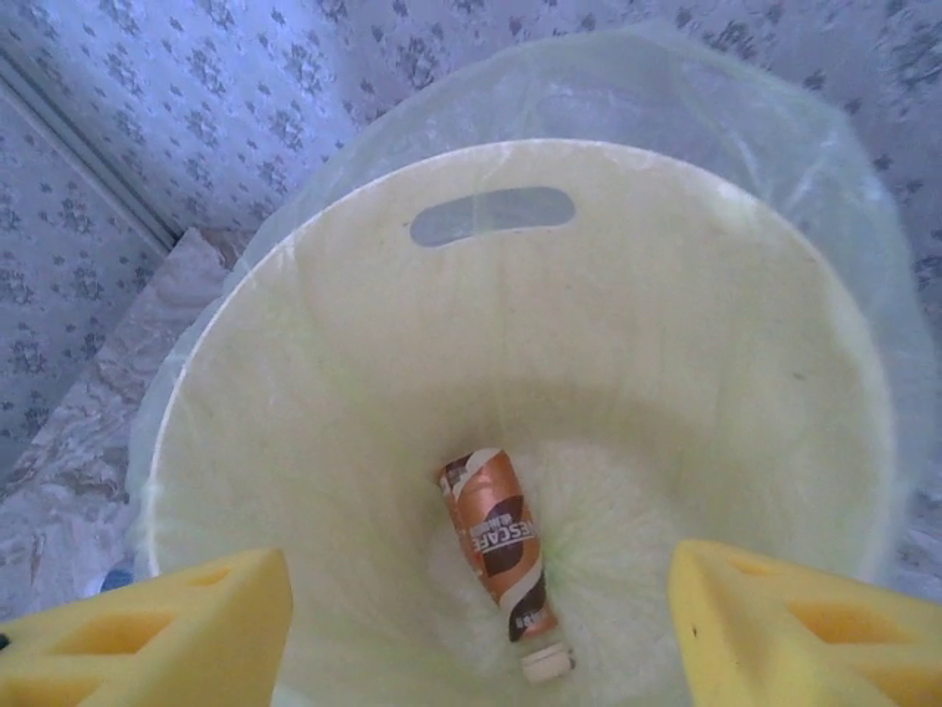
(1) If the image centre were the origin and the x-axis pointed right, would the bin at x=663, y=340's x value be positive or negative?
Solution: Positive.
(2) A crop window starts centred on the image; to move it farther from the bin at x=663, y=340, should it slide left or right?
Solution: Left.
